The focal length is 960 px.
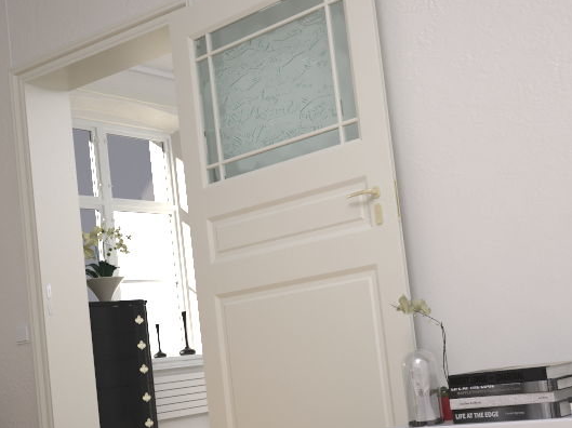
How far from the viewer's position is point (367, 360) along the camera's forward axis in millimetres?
3368

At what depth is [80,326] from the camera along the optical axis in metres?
4.91

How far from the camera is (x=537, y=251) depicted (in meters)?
3.13

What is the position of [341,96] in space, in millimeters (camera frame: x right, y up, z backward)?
(202, 426, -3515)

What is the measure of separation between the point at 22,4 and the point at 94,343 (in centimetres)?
242

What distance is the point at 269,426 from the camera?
3706 millimetres

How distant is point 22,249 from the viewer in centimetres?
489

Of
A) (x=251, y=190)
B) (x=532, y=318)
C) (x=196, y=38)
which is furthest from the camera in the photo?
(x=196, y=38)

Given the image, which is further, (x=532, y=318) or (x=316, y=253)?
(x=316, y=253)

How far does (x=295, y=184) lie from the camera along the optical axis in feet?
11.9

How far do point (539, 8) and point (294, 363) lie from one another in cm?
156

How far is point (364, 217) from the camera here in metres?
3.40

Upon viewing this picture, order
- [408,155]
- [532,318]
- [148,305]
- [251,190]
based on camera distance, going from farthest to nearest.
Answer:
[148,305], [251,190], [408,155], [532,318]

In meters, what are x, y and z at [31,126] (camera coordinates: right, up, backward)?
(-1.25, 0.42, -4.92)

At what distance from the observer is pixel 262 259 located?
3.76 meters

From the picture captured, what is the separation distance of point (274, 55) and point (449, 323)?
125 cm

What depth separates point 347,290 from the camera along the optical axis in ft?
11.3

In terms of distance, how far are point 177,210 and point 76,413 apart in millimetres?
4045

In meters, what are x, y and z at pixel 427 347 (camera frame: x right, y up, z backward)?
(0.51, -0.48, -3.38)

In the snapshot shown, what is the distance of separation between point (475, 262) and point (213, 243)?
1.18m

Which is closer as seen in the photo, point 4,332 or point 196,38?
point 196,38

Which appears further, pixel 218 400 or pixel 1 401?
pixel 1 401

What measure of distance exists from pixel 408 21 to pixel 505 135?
23.5 inches
